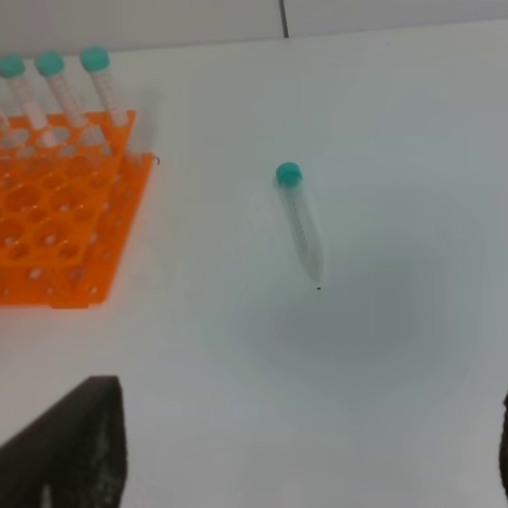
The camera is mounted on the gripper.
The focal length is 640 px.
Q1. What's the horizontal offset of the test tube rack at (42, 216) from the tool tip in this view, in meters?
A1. Something like 0.188 metres left.

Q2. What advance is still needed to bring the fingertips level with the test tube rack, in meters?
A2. 0.361 metres in the pointing direction.

